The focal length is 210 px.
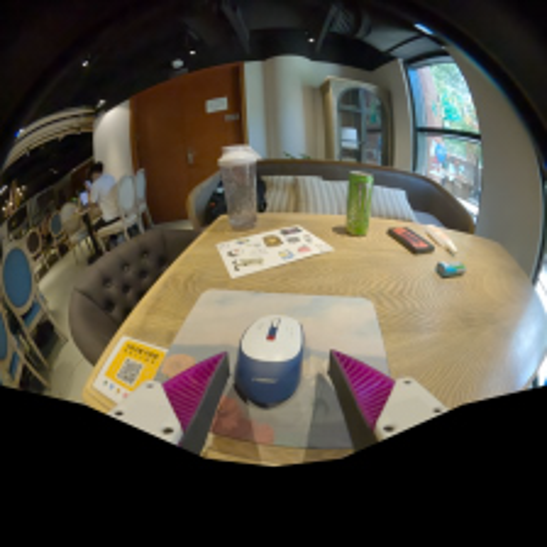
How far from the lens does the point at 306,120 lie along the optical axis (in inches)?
89.22

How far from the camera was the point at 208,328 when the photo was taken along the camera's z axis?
0.267 metres

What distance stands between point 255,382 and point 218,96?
336.8 centimetres

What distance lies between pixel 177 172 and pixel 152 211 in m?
0.817

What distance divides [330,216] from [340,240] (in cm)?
16.8

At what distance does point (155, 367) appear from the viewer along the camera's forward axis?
21.3cm

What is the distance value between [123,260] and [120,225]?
6.337 ft

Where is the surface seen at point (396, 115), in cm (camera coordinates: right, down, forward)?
(152.3, -194.5, 172.5)

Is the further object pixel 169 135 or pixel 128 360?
pixel 169 135

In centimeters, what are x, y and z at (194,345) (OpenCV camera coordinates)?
(-9.9, 9.0, 24.3)

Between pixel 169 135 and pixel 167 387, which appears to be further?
pixel 169 135

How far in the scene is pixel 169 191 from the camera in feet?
9.557

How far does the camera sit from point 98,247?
6.743 ft

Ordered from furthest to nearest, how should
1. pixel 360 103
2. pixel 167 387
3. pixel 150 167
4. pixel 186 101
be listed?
pixel 150 167
pixel 186 101
pixel 360 103
pixel 167 387

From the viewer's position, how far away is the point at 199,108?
223.8 cm

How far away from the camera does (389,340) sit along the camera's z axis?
22.9 centimetres

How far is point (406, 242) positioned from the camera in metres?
0.429

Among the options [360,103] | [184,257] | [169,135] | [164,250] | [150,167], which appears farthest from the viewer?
[150,167]

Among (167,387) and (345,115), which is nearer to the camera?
(167,387)

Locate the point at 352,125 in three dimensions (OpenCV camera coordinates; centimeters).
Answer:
(96.1, -179.1, 200.3)

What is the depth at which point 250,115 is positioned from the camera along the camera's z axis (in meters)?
2.283

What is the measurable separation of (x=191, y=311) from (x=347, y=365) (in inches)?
9.48

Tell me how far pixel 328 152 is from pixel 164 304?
270.2cm
